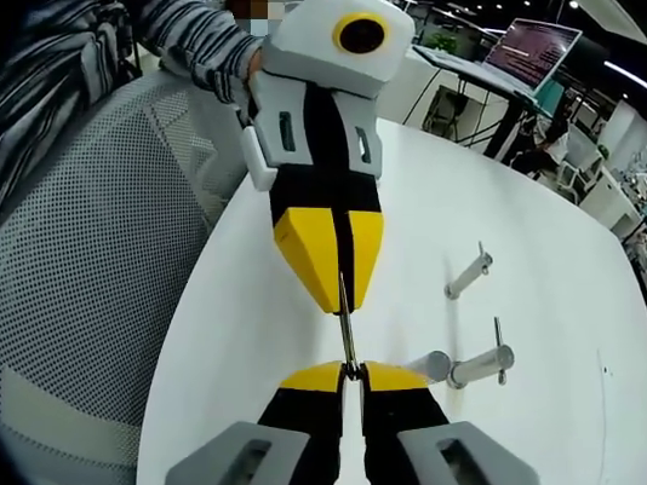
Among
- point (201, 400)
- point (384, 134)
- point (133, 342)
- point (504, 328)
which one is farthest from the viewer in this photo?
point (384, 134)

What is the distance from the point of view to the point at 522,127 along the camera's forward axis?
5.101 ft

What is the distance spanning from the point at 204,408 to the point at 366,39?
0.827 feet

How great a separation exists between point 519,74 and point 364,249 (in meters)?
0.657

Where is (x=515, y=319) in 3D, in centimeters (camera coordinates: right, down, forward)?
(21.9, 8.8, 22.4)

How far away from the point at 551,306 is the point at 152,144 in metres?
0.517

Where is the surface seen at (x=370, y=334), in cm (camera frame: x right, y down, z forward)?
(3.8, 7.6, 20.1)

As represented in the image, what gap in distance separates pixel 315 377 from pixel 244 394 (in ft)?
0.346

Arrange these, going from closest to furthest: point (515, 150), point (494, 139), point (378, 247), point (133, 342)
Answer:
point (378, 247) → point (133, 342) → point (494, 139) → point (515, 150)

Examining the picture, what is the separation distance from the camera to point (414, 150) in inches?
16.20

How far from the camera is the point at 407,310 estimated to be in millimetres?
220

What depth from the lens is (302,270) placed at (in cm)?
11.0

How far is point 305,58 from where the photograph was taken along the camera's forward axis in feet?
0.356

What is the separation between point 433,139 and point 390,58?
0.412 metres

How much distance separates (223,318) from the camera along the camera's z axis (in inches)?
7.57

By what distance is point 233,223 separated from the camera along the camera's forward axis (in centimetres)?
25.5

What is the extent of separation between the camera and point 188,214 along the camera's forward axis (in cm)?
25.1

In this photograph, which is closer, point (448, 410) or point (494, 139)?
point (448, 410)

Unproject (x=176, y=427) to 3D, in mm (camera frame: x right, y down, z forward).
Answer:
(-112, 135, 129)

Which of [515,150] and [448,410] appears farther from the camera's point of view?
[515,150]

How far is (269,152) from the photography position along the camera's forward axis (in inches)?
4.27

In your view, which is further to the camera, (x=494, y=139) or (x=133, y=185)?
(x=494, y=139)

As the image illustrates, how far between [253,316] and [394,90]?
6.290 ft
